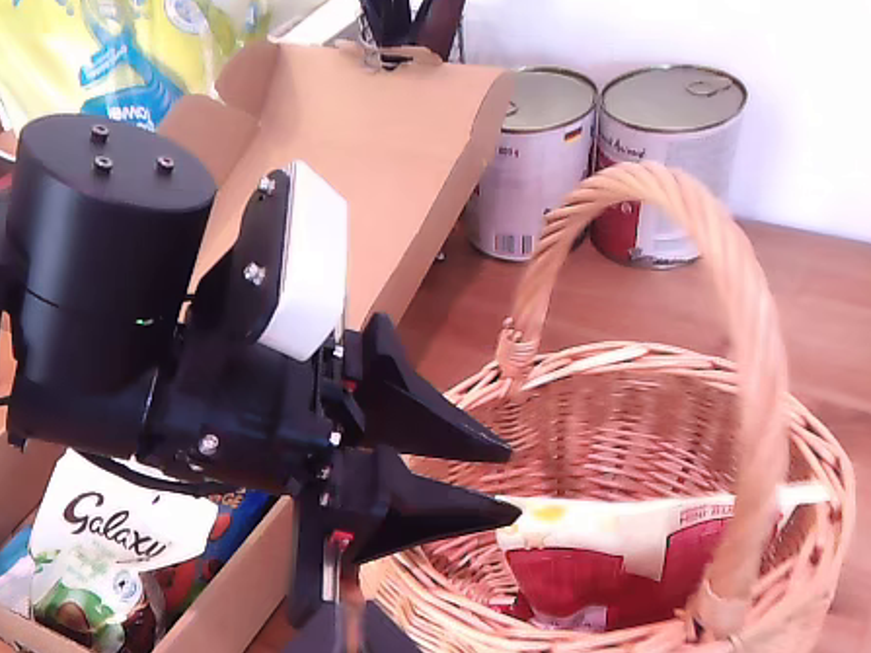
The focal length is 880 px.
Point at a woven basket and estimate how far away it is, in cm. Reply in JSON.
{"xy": [616, 420], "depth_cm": 48.2}
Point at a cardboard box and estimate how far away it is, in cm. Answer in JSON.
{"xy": [404, 137], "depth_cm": 61.3}
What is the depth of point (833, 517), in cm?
37.7
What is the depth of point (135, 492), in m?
0.469
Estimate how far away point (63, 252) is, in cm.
26.4
